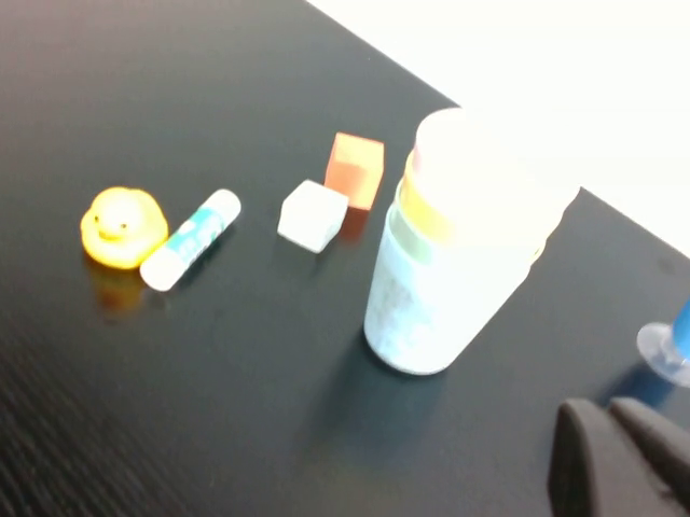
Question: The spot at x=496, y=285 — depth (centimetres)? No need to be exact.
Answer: Around 30 cm.

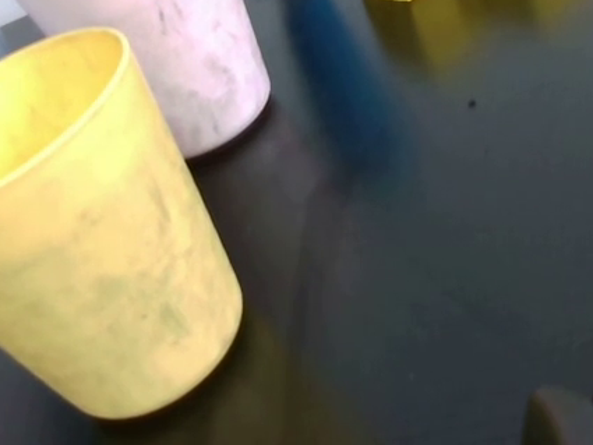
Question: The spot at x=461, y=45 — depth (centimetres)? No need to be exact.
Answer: Around 31 cm.

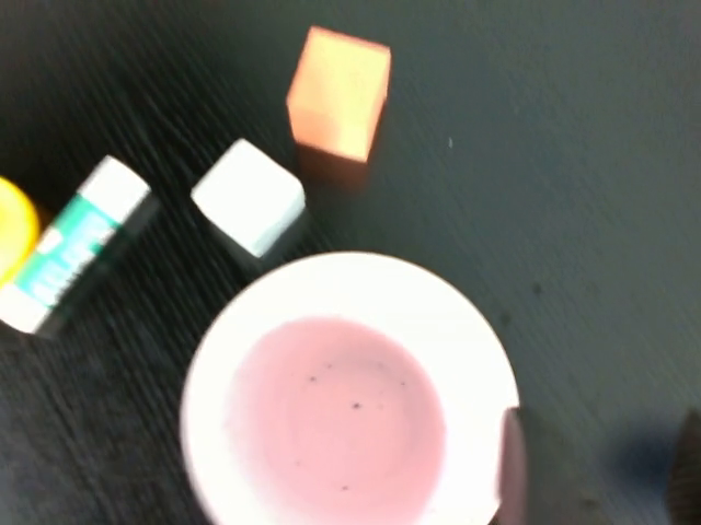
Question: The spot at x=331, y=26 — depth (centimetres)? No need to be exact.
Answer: Around 34 cm.

